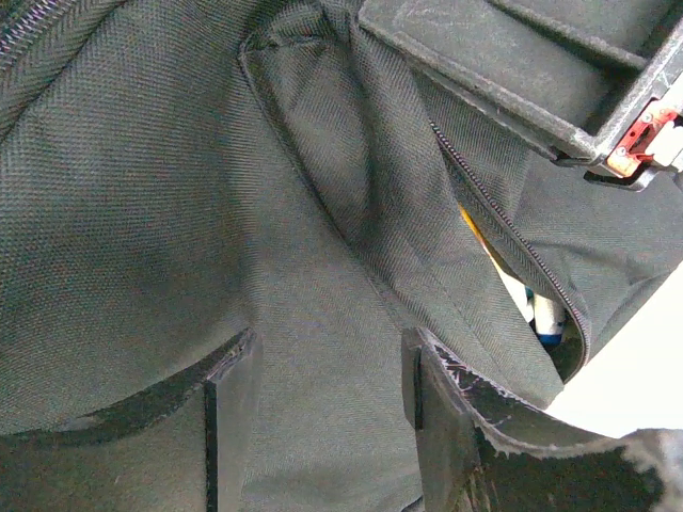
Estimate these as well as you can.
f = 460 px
How far is point (221,90) from where the picture was taken in inches? Round it.
Answer: About 6 inches
At what distance from the camera does point (21,125) appear in inches? Round it.
Answer: About 4 inches
Please report the distance between the lens and point (465,268). (Unit: inches) Round it.
Answer: About 7 inches
Quick one: point (104,366) or point (617,49), which is farther out from the camera?
Answer: Point (104,366)
In terms of distance to the camera, which is greater: point (77,400) or point (677,104)?
Answer: Point (77,400)
Roughly how far is point (617,49) from point (465,268) in the actual scene in inches? Round it.
Answer: About 3 inches
